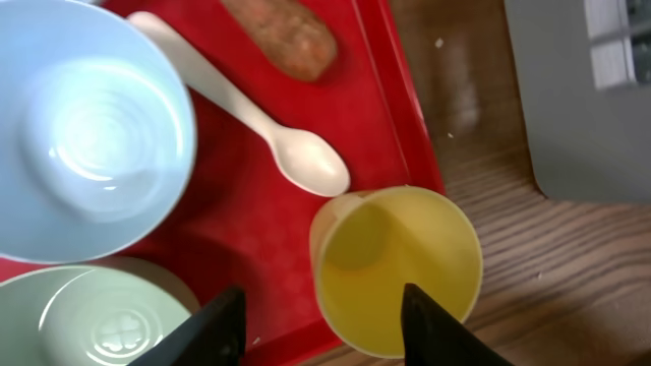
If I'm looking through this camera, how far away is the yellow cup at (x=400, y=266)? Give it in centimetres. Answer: 19.9 centimeters
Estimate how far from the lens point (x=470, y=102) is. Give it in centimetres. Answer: 23.7 centimeters
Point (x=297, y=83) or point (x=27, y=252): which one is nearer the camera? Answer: Point (x=27, y=252)
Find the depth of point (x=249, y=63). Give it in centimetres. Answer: 20.4 centimeters
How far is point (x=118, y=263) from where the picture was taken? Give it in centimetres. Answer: 16.4 centimeters
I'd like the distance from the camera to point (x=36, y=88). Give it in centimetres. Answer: 17.6 centimeters
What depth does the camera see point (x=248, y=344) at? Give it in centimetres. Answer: 21.2 centimeters
